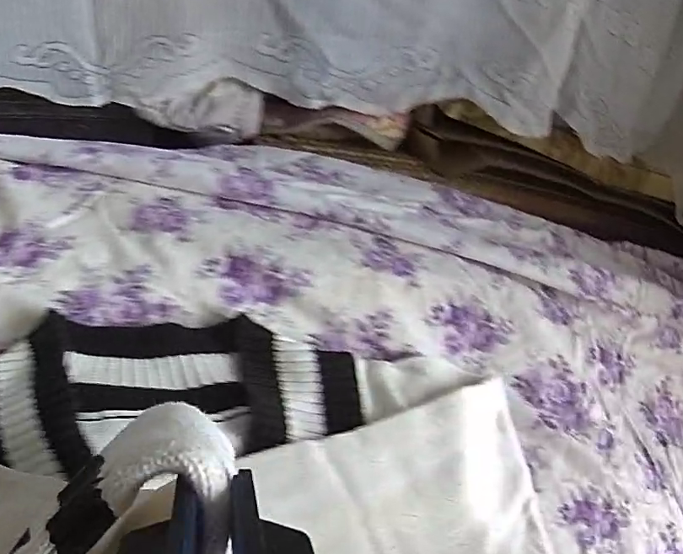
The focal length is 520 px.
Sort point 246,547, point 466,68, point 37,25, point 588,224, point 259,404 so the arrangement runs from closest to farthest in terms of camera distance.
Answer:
point 246,547
point 259,404
point 37,25
point 466,68
point 588,224

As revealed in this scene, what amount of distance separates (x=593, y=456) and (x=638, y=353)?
0.154 meters

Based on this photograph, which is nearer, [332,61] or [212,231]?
[212,231]

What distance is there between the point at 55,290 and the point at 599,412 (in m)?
0.406

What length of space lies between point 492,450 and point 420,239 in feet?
0.545

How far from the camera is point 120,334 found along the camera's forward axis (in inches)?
11.12

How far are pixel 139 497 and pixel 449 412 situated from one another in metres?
0.220

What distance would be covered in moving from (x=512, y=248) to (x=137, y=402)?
315 mm

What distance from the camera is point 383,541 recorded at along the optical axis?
8.96 inches

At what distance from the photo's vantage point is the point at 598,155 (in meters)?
0.559

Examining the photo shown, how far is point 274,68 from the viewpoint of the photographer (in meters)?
0.457

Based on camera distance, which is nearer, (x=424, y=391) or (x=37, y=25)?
(x=424, y=391)

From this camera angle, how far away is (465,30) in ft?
1.483

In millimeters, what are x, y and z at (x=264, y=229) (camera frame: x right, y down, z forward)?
(-53, -33, 357)

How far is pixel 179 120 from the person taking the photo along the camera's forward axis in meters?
0.465

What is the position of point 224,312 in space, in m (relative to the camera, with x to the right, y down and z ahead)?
(-0.073, 0.022, 0.320)

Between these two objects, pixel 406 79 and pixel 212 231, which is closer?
pixel 212 231

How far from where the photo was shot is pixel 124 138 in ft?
1.458

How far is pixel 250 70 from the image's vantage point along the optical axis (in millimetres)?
456

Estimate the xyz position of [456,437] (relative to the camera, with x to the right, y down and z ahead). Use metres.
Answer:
(0.069, 0.089, 0.286)

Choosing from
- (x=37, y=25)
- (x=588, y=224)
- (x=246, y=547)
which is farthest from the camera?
(x=588, y=224)

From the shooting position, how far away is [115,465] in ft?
0.361

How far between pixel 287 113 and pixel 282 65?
56 mm
